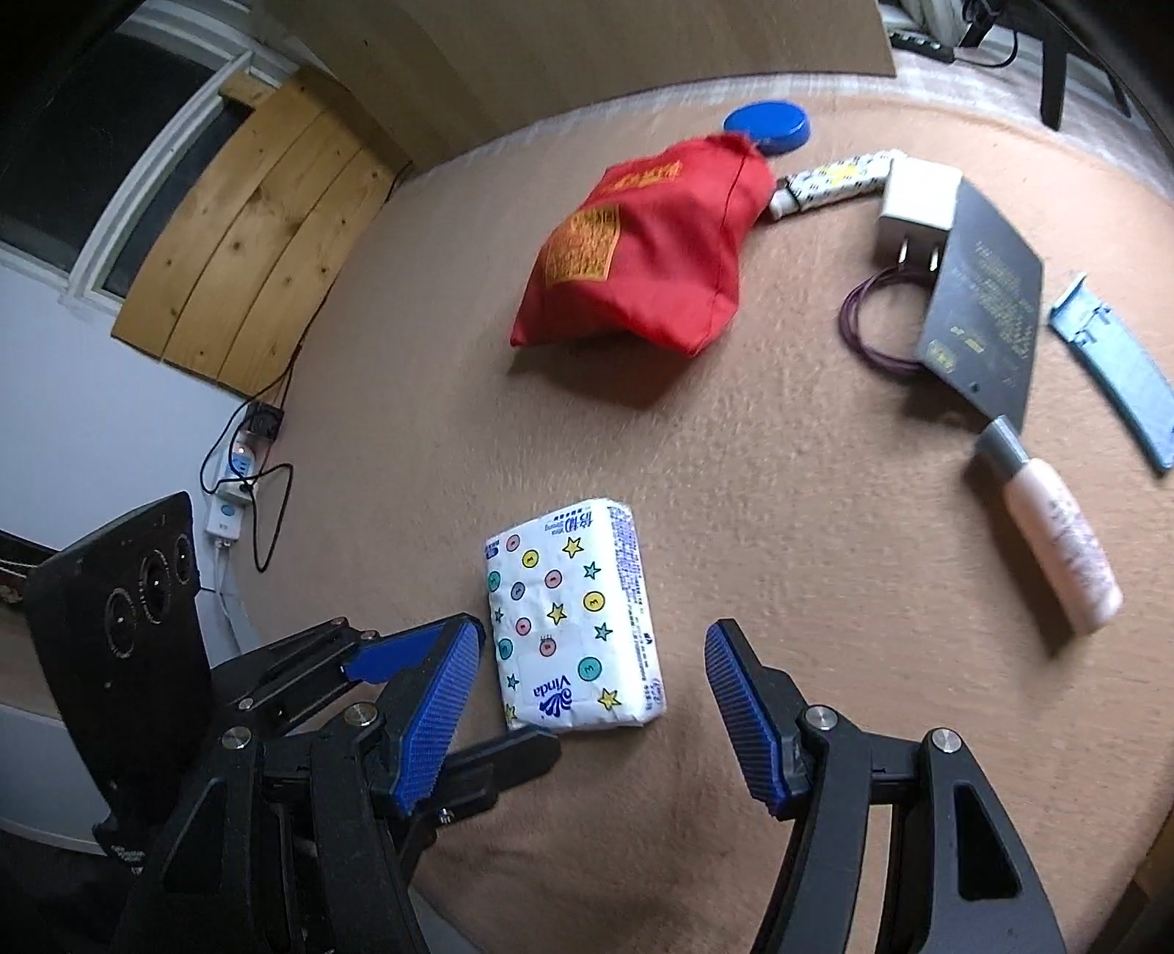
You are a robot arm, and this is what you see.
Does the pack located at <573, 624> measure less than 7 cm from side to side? Yes.
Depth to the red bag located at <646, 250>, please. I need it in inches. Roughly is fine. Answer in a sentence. The depth of the red bag located at <646, 250> is 6 in.
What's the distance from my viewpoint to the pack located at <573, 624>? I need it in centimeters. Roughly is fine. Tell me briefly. The depth of the pack located at <573, 624> is 14 cm.
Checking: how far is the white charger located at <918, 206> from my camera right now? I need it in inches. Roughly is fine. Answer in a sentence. The white charger located at <918, 206> has a depth from the camera of 4 in.
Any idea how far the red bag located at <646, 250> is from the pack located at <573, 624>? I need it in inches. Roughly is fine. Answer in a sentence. The Euclidean distance from the red bag located at <646, 250> to the pack located at <573, 624> measures 5 in.
